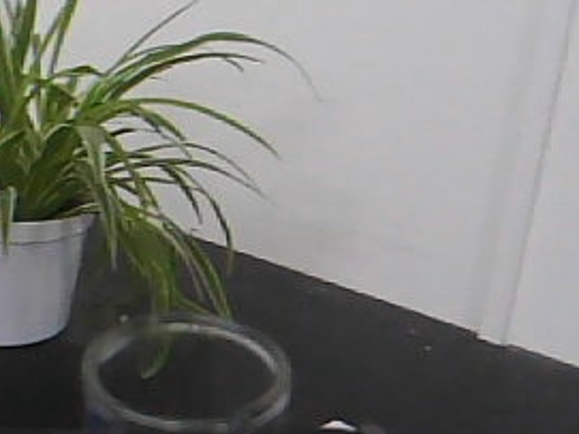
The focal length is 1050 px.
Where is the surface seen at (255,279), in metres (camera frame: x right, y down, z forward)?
(-0.040, 0.072, 1.228)

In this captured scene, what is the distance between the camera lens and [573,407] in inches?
40.20

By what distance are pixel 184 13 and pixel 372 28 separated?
25.3 cm

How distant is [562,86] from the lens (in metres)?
1.071

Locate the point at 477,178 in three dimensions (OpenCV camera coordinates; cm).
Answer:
(19.4, -4.0, 113.4)

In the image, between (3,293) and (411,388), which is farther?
(411,388)

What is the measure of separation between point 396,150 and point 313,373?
292mm

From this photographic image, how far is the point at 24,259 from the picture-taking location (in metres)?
0.923

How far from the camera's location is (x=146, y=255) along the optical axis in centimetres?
96.0

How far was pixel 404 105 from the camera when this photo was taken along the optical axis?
3.806 feet

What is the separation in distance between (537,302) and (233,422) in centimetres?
106.3

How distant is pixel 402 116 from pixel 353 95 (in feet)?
0.207

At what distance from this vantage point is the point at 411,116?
1.158 metres

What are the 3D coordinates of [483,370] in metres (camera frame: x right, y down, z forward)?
(0.190, 0.152, 1.072)

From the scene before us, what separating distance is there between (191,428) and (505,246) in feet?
3.485

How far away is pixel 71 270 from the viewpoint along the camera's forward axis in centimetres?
98.1

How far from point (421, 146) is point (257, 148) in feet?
0.681

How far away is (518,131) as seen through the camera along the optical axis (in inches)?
43.38

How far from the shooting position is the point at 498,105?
1107 millimetres
